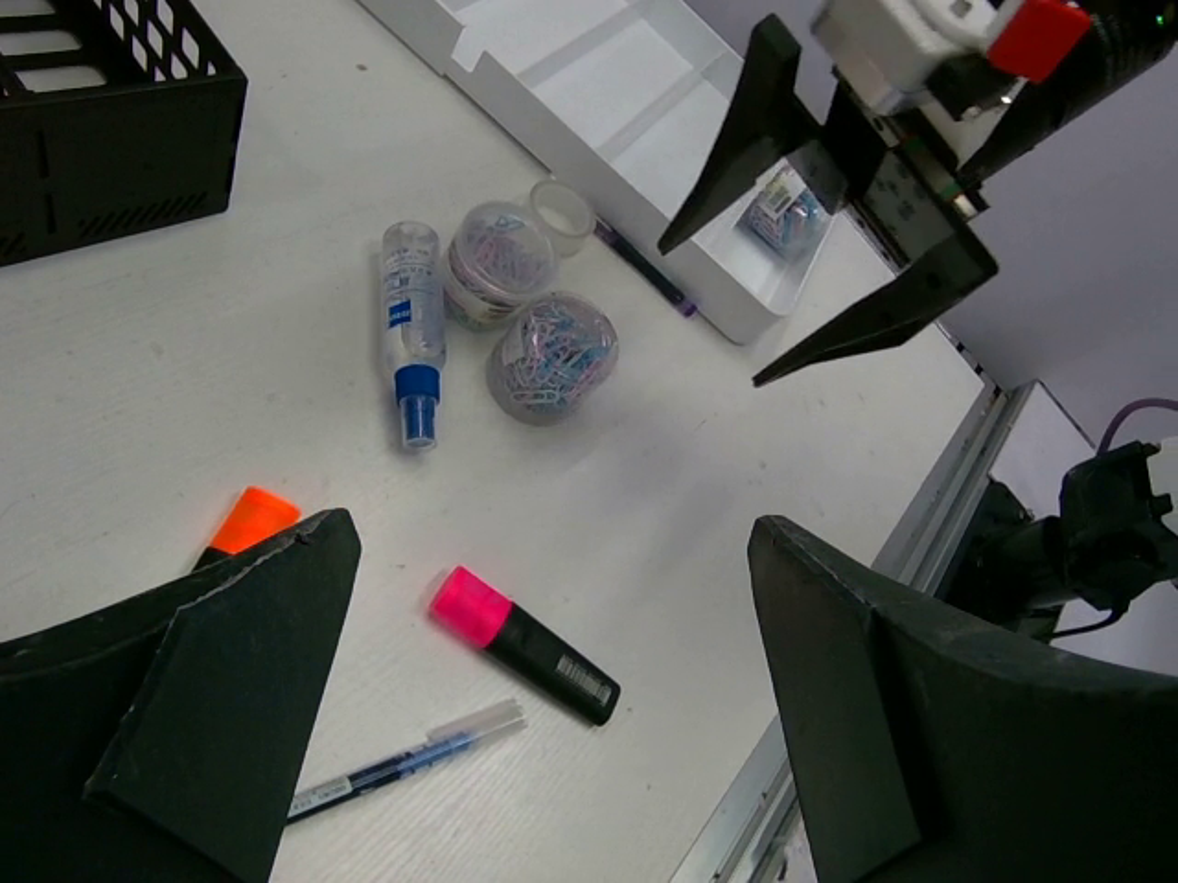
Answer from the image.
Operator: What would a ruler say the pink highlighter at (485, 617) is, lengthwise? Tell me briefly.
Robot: Approximately 0.104m.
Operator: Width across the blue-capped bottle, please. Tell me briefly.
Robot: The blue-capped bottle: about 0.031m.
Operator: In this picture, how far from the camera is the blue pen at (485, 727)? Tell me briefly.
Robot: It's 0.333m away.
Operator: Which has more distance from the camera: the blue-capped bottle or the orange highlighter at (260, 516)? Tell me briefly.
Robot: That would be the blue-capped bottle.
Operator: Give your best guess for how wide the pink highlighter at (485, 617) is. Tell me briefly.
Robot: Probably around 0.025m.
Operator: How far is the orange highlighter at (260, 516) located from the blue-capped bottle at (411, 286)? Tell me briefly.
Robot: Best guess: 0.144m.
